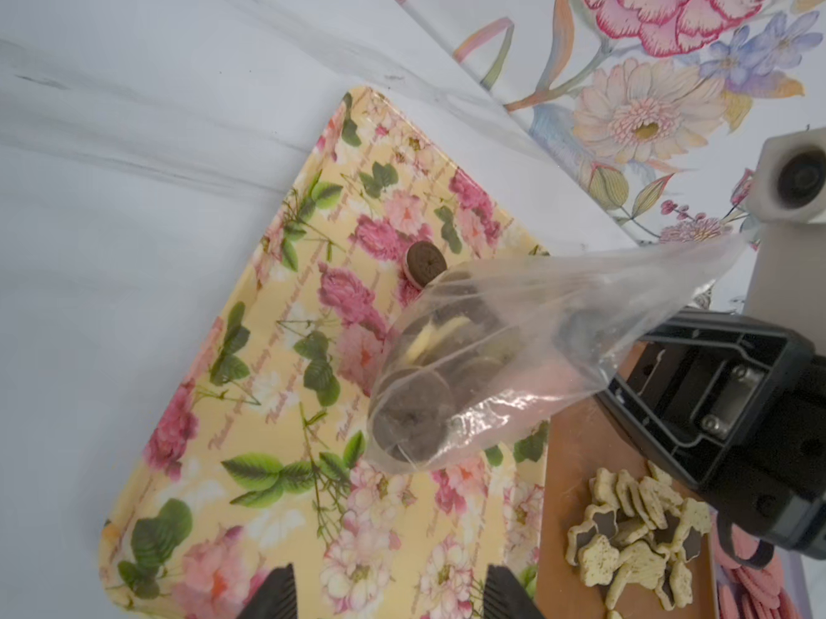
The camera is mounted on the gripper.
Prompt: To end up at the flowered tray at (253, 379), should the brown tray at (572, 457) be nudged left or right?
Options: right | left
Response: left

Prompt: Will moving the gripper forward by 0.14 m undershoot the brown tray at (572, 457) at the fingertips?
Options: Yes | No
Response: Yes

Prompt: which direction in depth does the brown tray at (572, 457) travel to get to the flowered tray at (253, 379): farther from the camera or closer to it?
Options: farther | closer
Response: closer

